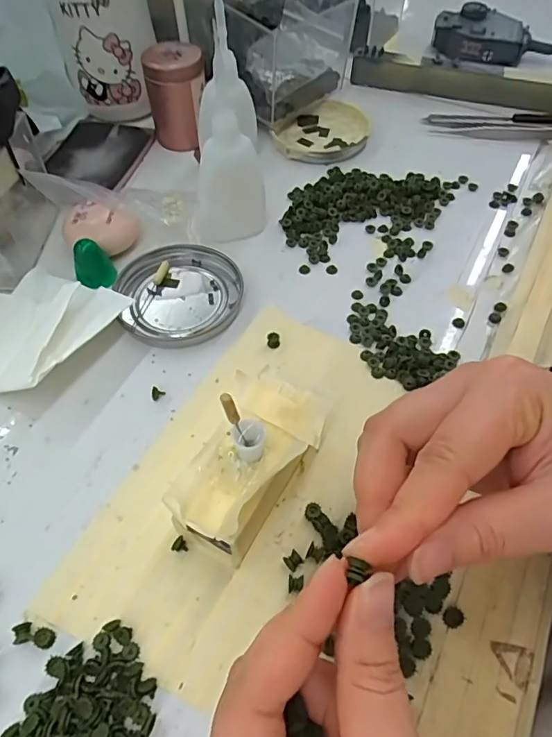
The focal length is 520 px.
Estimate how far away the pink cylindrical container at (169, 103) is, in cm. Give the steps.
Opposite edges: (168, 41), (188, 151)
Real span: about 8.7 cm
Span in the image = sqrt((188 - 168)^2 + (151 - 41)^2) = 112 px
Distance = focal length * real span / span in the image = 520 * 8.7 / 112 = 40.4 cm
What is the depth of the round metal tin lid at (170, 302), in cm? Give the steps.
Opposite edges: (113, 289), (243, 289)
Real span: about 8.1 cm
Span in the image = 243 - 113 = 130 px
Distance = focal length * real span / span in the image = 520 * 8.1 / 130 = 32.4 cm
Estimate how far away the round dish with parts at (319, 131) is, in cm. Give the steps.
Opposite edges: (270, 130), (369, 130)
Real span: about 8.1 cm
Span in the image = 369 - 270 = 99 px
Distance = focal length * real span / span in the image = 520 * 8.1 / 99 = 42.5 cm
